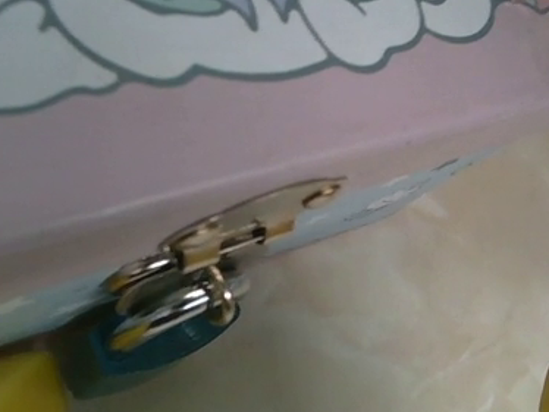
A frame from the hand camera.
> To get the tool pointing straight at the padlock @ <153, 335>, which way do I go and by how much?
Left: 0.023 m and up: 0.012 m.
